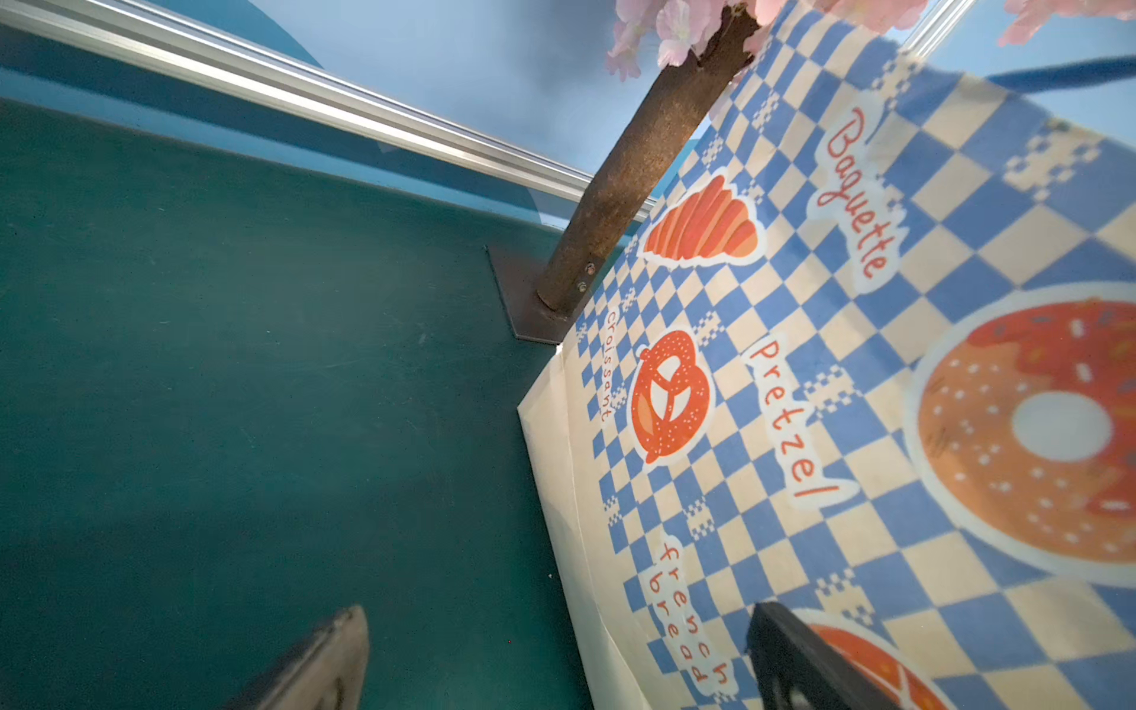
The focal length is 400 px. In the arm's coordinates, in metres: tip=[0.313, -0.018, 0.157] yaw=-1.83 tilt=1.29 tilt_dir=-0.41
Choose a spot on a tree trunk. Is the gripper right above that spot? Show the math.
Tree trunk: at (688, 87)
Where the gripper would land: (415, 701)
Gap right in the picture ≈ 0.071 m
Gap up in the picture ≈ 0.332 m
Picture right, in the arm's axes = (cos(yaw), sin(yaw)) = (cos(-1.83), sin(-1.83)) = (-0.256, -0.967)
Picture up, in the arm's axes = (-sin(yaw), cos(yaw)) = (0.967, -0.256)
Move = gap right × picture right + gap up × picture up = 0.071 × (-0.256, -0.967) + 0.332 × (0.967, -0.256) = (0.303, -0.154) m
Target = tip + move = (0.313, -0.018) + (0.303, -0.154) = (0.616, -0.172) m
Distance to move = √(0.303² + (-0.154)²) = 0.340 m
Lined up (within 0.02 m)? 0.340 ≥ 0.02, so no
